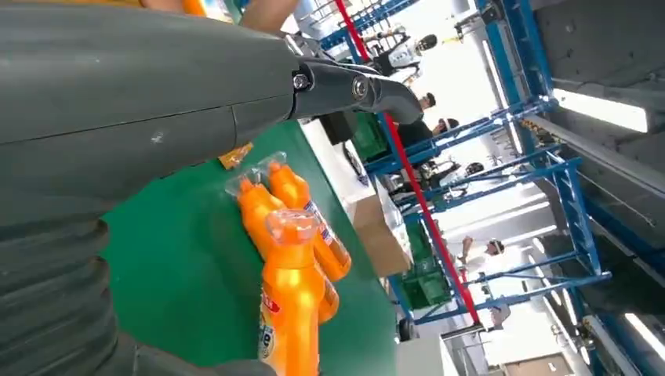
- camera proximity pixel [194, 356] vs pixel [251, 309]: Pixel [194, 356].
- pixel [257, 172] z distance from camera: 21.6 inches.
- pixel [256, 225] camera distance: 20.2 inches.
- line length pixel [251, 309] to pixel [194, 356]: 4.9 inches.
